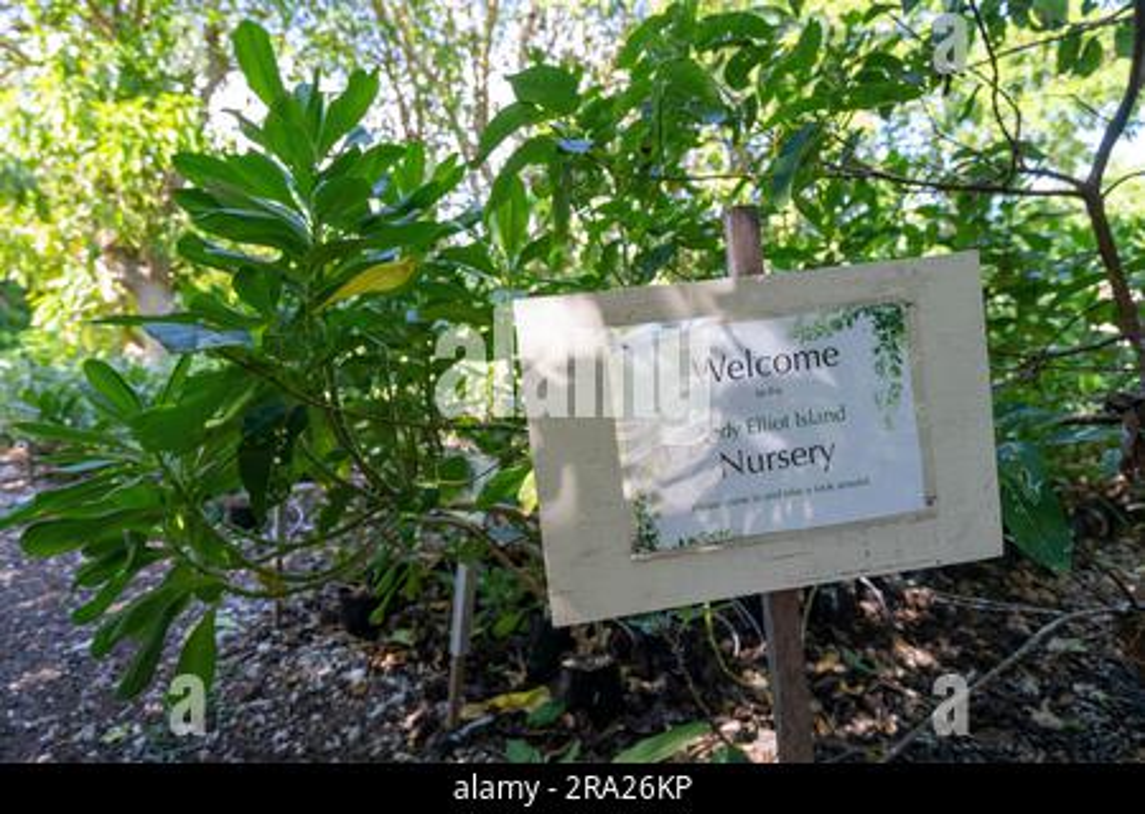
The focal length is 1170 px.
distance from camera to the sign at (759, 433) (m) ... 1.142
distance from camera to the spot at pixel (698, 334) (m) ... 1.127
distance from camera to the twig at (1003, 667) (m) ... 1.276
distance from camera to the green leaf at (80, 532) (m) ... 1.141
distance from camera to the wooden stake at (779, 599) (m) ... 1.235
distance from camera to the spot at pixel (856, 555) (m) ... 1.171
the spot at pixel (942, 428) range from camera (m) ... 1.180
